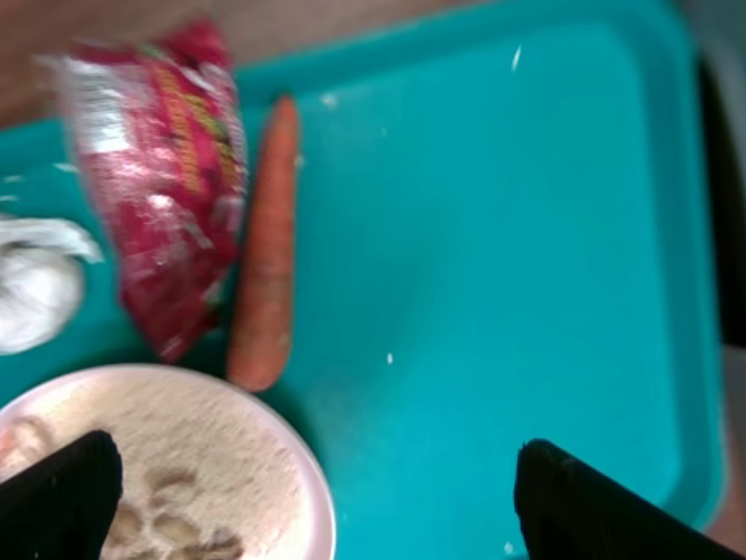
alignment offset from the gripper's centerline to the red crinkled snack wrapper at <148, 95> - Left: 68 mm; up: 50 mm.
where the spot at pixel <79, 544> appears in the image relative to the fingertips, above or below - Below.
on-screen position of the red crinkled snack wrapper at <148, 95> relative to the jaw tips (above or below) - Above.
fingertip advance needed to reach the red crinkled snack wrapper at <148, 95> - 142 mm.
